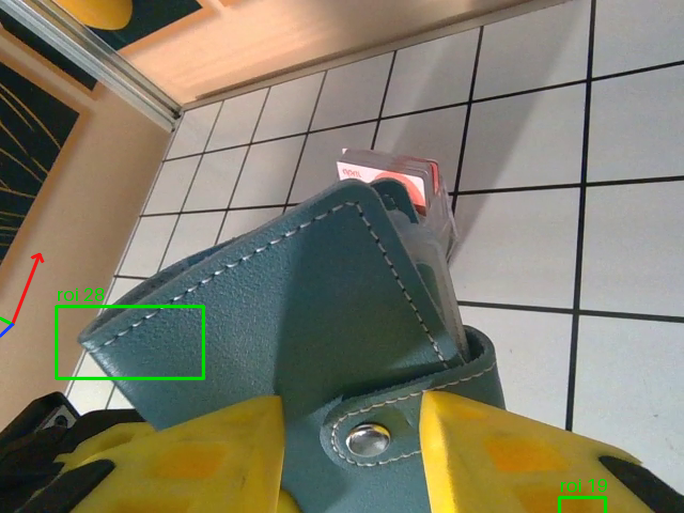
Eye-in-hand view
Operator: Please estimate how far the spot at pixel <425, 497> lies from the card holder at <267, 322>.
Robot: 5.8 centimetres
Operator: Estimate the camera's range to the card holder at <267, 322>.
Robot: 8.1 centimetres
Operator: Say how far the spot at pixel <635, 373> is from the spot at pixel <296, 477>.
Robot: 24.8 centimetres
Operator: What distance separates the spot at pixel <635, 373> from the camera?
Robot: 25.7 centimetres
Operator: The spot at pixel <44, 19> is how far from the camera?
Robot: 59.9 centimetres
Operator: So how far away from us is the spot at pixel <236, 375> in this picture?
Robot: 8.6 centimetres
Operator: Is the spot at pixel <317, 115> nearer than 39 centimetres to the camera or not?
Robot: no
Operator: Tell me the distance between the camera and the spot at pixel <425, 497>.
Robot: 9.9 centimetres
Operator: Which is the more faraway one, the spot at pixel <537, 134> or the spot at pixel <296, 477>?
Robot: the spot at pixel <537, 134>
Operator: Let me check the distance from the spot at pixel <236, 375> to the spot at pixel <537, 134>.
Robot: 35.2 centimetres
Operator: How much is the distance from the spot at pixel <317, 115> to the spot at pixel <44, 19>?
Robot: 43.8 centimetres
